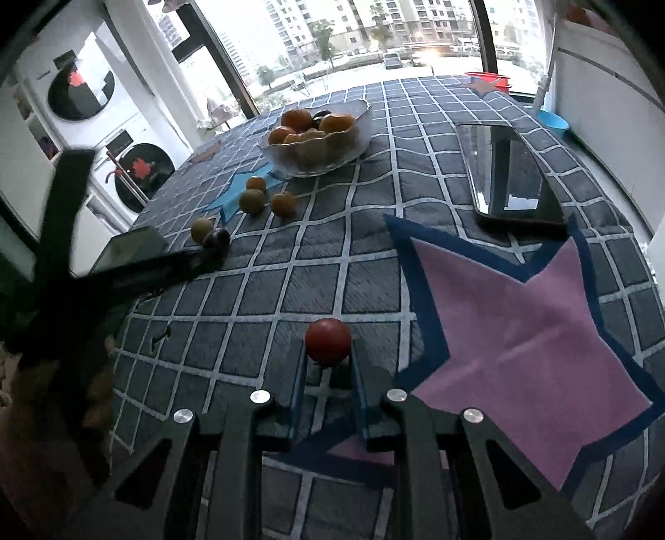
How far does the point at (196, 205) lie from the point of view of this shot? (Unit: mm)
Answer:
322 millimetres
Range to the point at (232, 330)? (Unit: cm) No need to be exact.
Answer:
17 centimetres
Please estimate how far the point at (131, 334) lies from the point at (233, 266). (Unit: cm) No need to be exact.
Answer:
15 centimetres
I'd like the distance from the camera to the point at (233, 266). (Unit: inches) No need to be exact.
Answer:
8 inches
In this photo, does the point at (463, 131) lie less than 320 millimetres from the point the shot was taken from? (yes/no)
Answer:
yes
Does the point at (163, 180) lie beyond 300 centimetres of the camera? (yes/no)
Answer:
no
